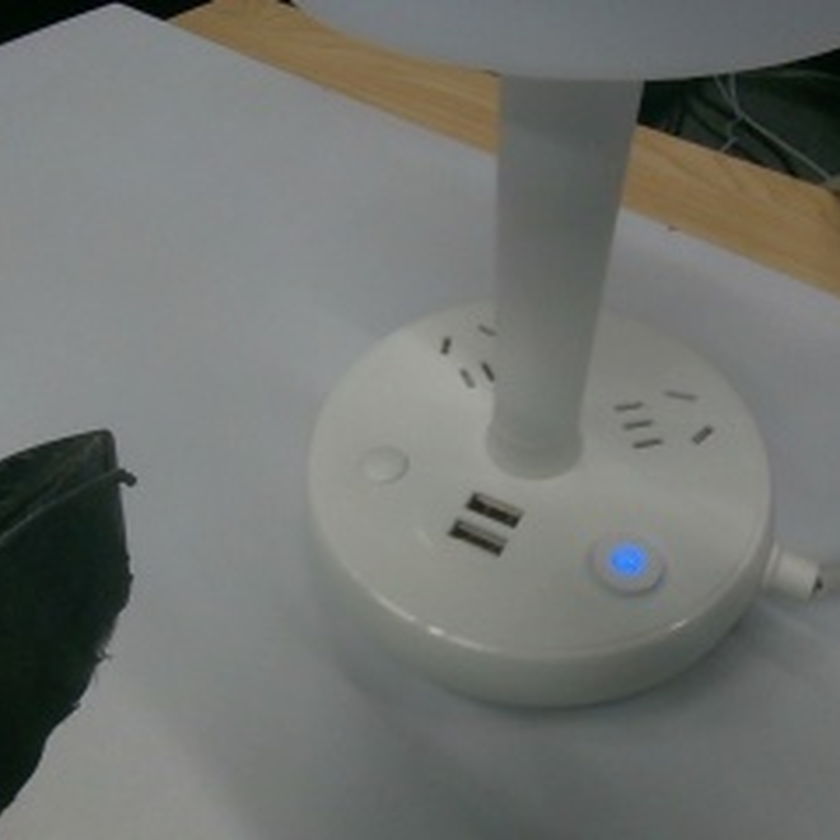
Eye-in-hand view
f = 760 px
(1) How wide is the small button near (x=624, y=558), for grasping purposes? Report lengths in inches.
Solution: 0.6 inches
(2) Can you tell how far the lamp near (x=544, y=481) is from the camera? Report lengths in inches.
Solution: 7.2 inches
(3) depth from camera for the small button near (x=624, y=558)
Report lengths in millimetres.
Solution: 168 millimetres
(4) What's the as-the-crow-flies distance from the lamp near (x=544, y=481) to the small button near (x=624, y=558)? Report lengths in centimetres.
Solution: 2.7 centimetres
